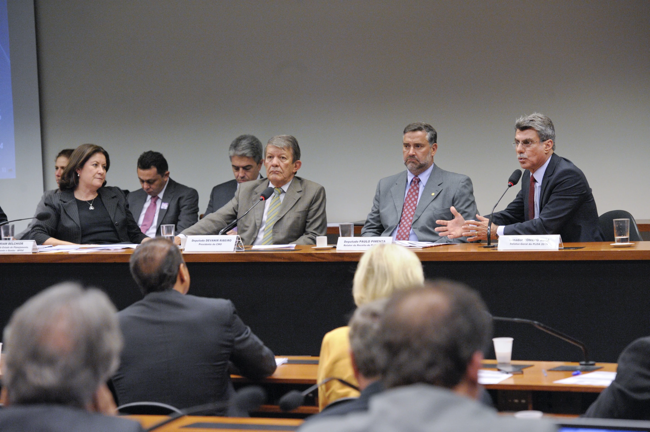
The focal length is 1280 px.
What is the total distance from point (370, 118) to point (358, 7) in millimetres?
922

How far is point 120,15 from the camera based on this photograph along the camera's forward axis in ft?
37.9

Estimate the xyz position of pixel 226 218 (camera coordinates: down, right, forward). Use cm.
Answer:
(1, -63, 814)

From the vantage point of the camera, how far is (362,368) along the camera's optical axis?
2.51 meters

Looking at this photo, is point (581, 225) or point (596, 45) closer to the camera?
point (581, 225)

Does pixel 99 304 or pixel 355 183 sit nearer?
pixel 99 304

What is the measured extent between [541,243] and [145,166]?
4.58 meters

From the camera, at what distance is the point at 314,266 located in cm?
621

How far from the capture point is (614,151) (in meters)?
10.00

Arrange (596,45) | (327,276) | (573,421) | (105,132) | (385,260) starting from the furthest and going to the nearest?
(105,132) → (596,45) → (327,276) → (385,260) → (573,421)

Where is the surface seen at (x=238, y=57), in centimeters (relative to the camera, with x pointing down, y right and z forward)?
(-138, -76, 1119)

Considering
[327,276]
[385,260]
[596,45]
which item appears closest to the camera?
[385,260]

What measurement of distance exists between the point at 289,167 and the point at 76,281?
1.81 m

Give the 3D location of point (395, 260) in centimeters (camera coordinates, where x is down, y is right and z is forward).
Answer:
(12, 19, 347)

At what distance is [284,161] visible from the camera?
7910 millimetres

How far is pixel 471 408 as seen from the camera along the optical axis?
147 cm

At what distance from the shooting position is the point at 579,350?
5598 millimetres

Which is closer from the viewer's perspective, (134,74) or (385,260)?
(385,260)

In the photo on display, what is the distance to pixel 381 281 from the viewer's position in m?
3.46

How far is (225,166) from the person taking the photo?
11344 mm

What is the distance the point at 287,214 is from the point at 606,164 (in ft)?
10.8

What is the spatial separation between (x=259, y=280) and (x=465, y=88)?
4.51 meters

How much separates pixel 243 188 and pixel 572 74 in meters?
3.21
